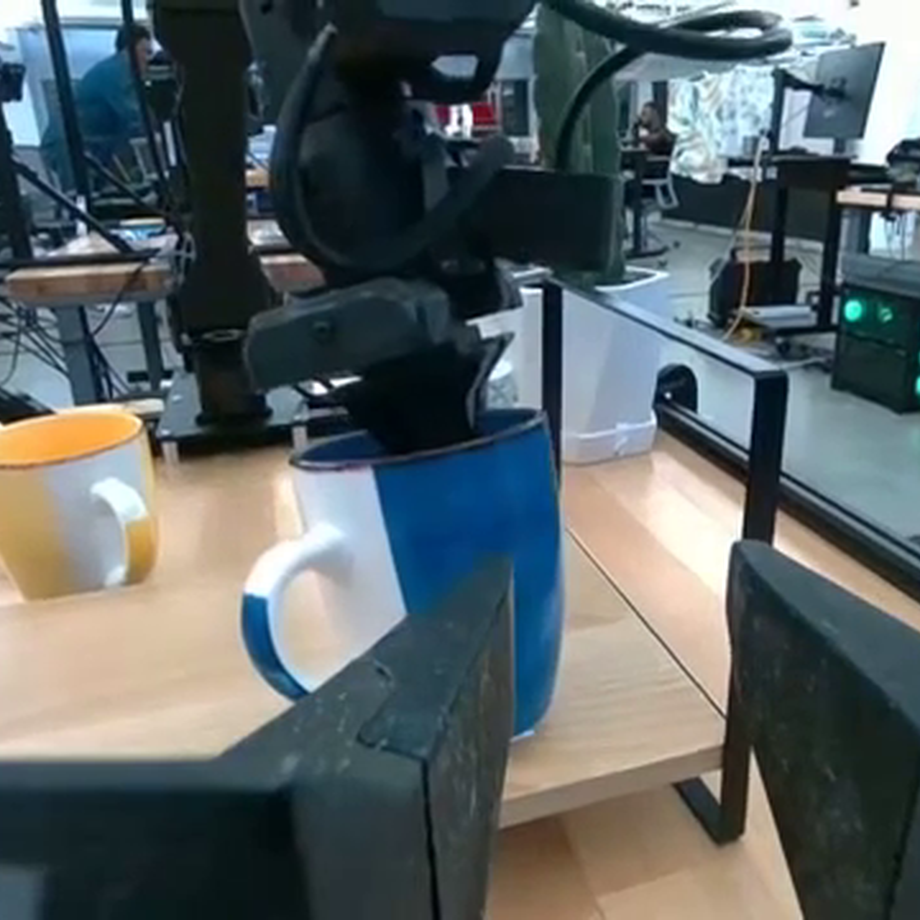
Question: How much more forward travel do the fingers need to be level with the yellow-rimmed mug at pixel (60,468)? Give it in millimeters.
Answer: 300 mm.

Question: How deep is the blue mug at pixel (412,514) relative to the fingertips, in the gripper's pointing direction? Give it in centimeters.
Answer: 13.1 cm.

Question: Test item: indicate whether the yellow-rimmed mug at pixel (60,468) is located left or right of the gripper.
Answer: Left.

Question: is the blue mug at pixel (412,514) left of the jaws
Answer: Yes.

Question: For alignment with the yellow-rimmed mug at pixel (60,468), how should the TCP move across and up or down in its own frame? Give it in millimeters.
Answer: Left 258 mm / down 101 mm.

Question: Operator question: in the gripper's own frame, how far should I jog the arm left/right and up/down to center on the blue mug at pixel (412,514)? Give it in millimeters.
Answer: Left 48 mm / down 49 mm.

